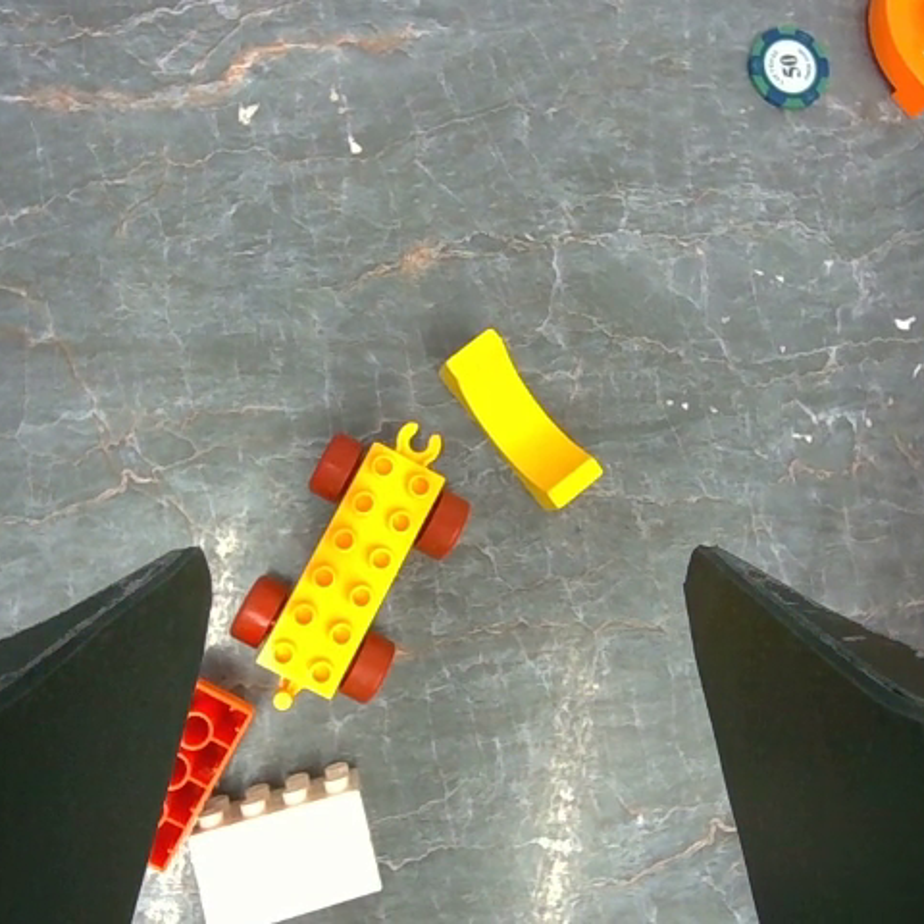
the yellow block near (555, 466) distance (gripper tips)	198 millimetres
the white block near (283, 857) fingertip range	208 millimetres
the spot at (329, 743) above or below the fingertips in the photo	below
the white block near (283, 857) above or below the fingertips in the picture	below
